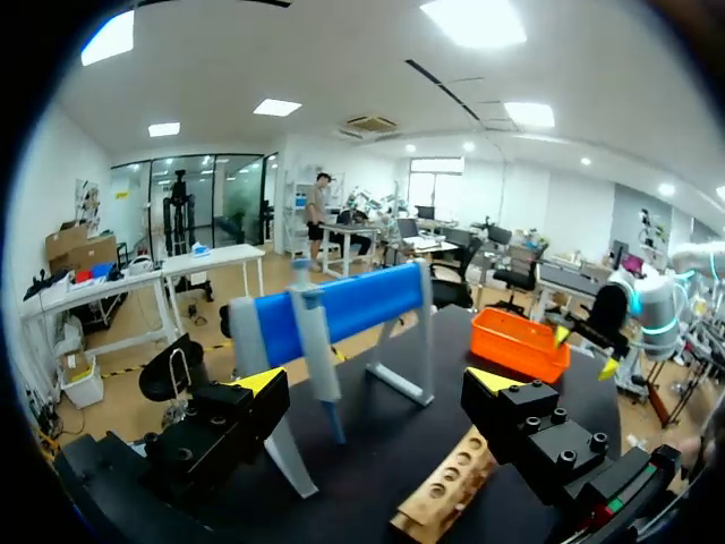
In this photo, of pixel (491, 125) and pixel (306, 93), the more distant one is pixel (491, 125).
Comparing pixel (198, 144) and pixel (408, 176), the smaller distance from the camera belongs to pixel (198, 144).
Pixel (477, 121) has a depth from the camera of 9.3 feet.
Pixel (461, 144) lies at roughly 13.0 feet from the camera.
